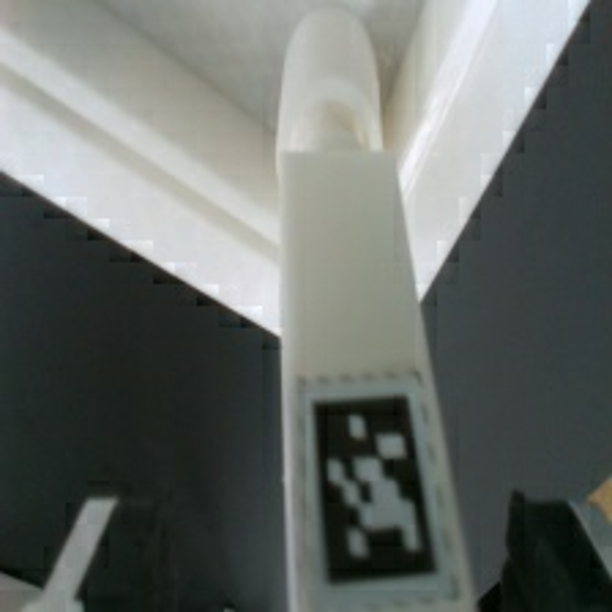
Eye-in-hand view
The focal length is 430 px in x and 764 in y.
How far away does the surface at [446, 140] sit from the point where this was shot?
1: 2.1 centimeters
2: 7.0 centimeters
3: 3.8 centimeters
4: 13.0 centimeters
4
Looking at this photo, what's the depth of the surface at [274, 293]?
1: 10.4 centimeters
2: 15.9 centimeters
2
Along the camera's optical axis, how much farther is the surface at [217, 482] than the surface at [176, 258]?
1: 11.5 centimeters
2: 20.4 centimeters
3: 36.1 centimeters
1
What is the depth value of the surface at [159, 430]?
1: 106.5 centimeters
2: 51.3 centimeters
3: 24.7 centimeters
3
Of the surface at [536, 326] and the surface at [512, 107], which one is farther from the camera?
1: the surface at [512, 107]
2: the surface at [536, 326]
2
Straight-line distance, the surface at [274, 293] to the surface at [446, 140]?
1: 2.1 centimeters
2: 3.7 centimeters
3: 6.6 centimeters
3
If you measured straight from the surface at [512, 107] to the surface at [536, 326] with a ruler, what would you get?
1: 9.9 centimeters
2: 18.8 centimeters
1
